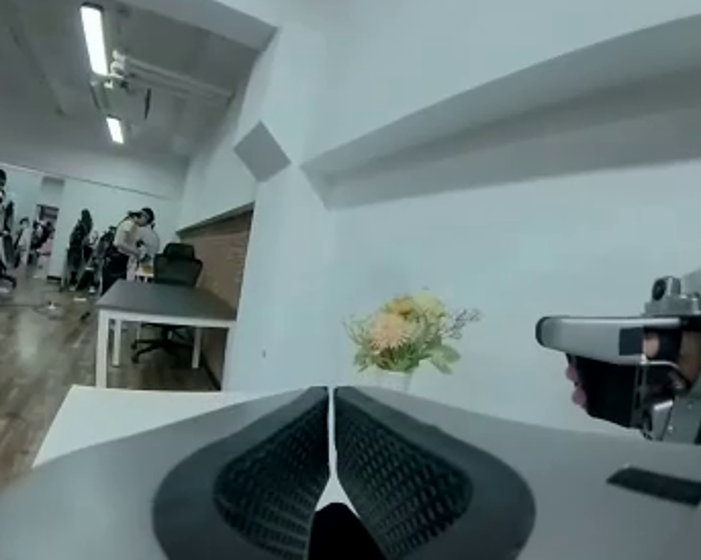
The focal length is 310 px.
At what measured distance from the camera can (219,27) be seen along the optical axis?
3.388 ft

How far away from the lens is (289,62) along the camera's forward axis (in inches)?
41.05

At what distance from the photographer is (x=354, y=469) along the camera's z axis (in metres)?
0.10

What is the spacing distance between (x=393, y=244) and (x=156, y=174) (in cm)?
467.8

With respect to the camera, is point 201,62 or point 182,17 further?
point 201,62

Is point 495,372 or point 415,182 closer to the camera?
point 495,372

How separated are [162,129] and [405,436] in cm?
539.8

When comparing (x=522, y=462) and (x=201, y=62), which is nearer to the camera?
(x=522, y=462)

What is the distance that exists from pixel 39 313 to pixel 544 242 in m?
4.58

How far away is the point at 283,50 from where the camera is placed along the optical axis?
3.356 ft

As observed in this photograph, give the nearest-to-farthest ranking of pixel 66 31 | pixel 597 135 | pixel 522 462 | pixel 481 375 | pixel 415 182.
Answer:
1. pixel 522 462
2. pixel 597 135
3. pixel 481 375
4. pixel 415 182
5. pixel 66 31

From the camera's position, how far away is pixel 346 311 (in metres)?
1.04

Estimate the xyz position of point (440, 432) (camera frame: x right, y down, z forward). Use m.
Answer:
(0.023, 0.040, 0.077)

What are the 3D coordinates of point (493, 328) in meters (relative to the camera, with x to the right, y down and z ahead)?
(0.304, 0.106, 0.636)

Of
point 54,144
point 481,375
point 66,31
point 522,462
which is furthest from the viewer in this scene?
point 54,144

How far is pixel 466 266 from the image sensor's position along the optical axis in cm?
70.3

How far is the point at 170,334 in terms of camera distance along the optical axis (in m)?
2.81

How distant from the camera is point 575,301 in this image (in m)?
0.51

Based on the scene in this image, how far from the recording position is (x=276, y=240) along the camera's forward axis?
44.19 inches

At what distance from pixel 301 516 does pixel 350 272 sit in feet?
3.18

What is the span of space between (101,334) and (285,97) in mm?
1440

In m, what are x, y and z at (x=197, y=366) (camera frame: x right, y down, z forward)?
(-1.394, 0.833, 2.640)

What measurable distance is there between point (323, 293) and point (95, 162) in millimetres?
4709
